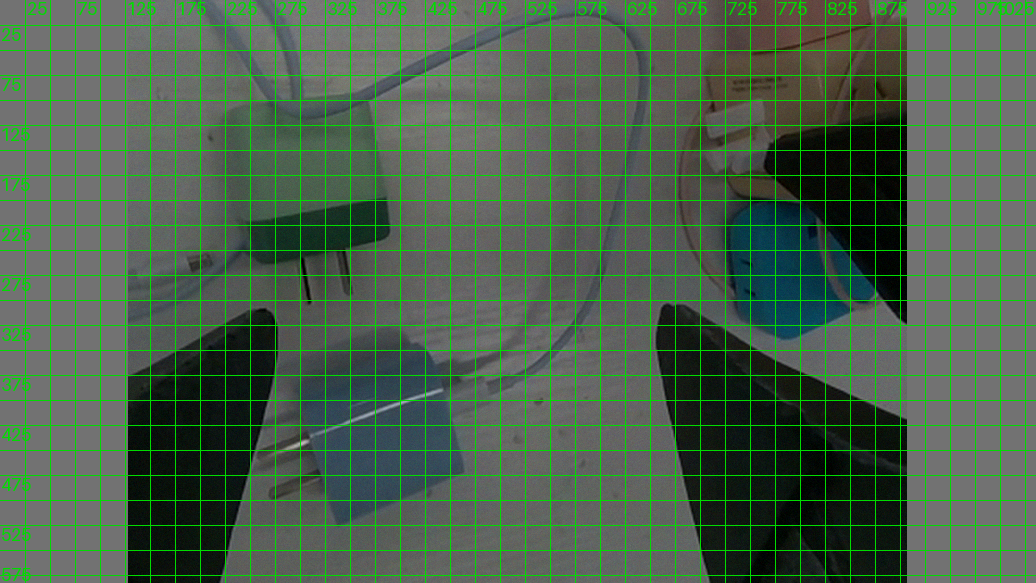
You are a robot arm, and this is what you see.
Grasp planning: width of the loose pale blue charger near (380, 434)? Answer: roughly 42mm
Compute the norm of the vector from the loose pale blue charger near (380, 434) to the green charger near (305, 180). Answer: roughly 77mm
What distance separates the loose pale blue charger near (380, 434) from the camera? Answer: roughly 205mm
